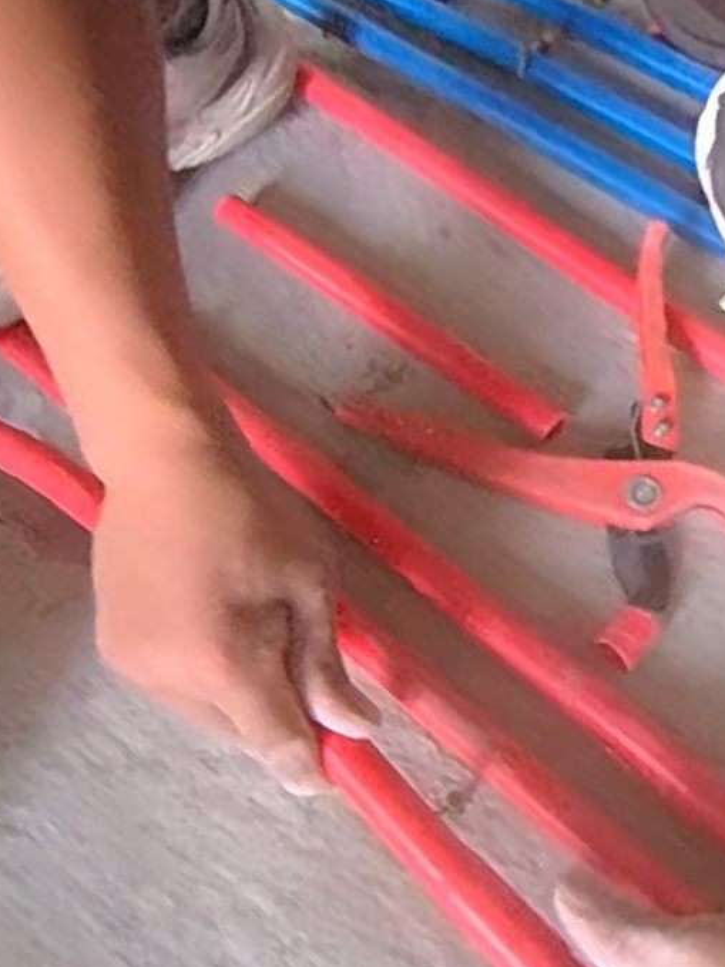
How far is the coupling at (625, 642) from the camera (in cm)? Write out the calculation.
Opposite edges: (655, 613), (610, 663)
Real size ≈ 3.0 cm
Size in the image = sqrt((655 - 610)^2 + (663 - 613)^2) = 67 px
Focal length ≈ 970 px
Distance = focal length * real size / size in the image = 970 * 3.0 / 67 = 43.4 cm
